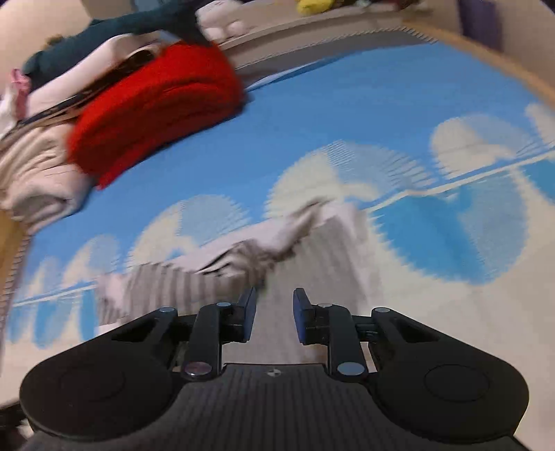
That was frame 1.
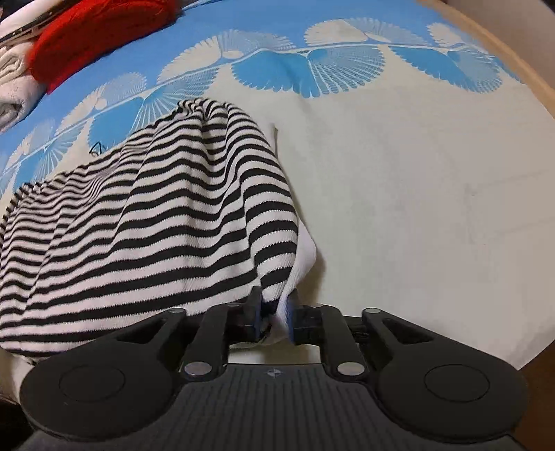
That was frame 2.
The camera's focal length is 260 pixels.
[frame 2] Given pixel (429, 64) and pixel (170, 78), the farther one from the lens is pixel (170, 78).
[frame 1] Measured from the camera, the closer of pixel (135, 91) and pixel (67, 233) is pixel (135, 91).
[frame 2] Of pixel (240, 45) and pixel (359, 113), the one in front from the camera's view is pixel (359, 113).
